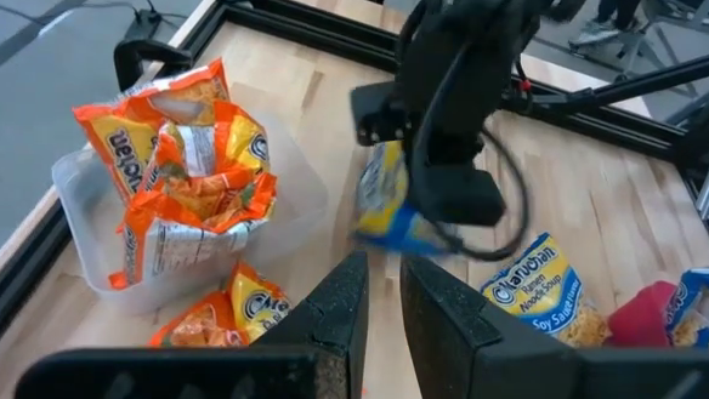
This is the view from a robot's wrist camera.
Note to self: check how much farther the point at (563, 72) is from the camera than the point at (250, 55). A rough figure will do. Use a full sentence.
The additional distance from the camera to the point at (563, 72), beyond the point at (250, 55), is 19 cm.
Q: distance between the point at (563, 72) and the point at (139, 30)? A rough figure will do. Use a full sentence.
The point at (139, 30) lies at a distance from the point at (563, 72) of about 174 cm.
How much more remote from the camera is the point at (495, 126) than the point at (159, 268)? A rough figure will do. Use a full sentence.
From the viewpoint, the point at (495, 126) is farther than the point at (159, 268) by approximately 31 cm.
